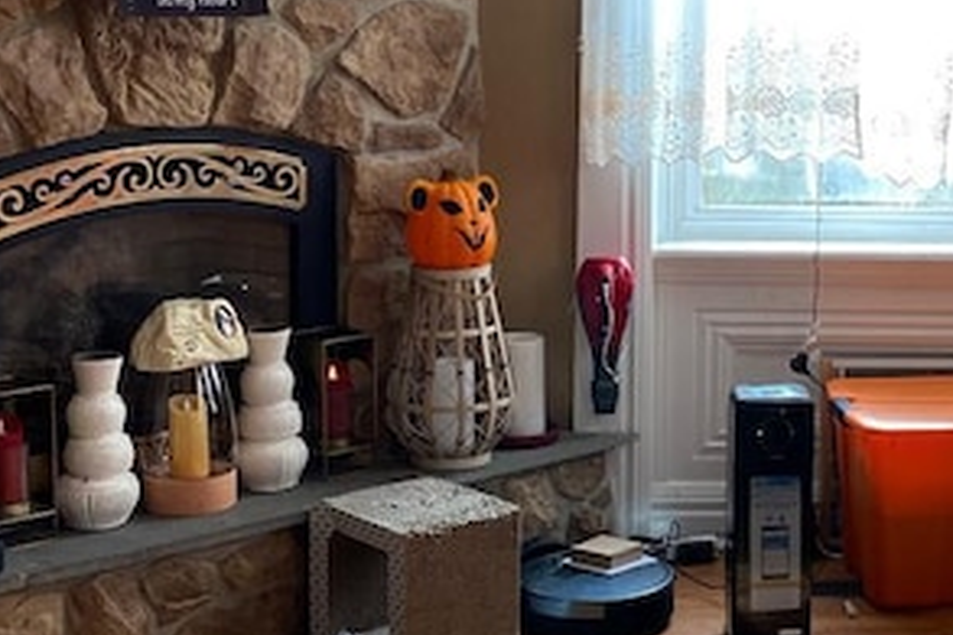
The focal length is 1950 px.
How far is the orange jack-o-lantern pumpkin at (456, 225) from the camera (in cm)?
412.9
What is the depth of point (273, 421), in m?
3.99
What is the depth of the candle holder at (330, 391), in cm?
418.4
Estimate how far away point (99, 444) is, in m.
3.69
